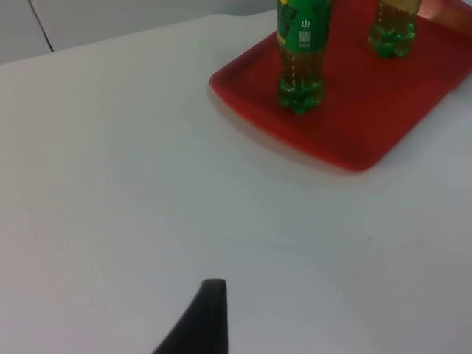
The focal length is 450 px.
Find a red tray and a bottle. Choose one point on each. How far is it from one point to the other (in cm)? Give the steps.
Red tray: pixel (377, 97), depth ≈ 58.6 cm
Bottle: pixel (304, 20), depth ≈ 46.9 cm
Difference across the image ≈ 12.6 cm
Depth difference = 58.6 - 46.9 = 11.7 cm
Total distance = sqrt(difference across the image^2 + depth difference^2) = sqrt(12.6^2 + 11.7^2) = 17.2 cm
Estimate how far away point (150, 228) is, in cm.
48.3
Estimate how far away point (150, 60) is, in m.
0.68
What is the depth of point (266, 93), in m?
0.60
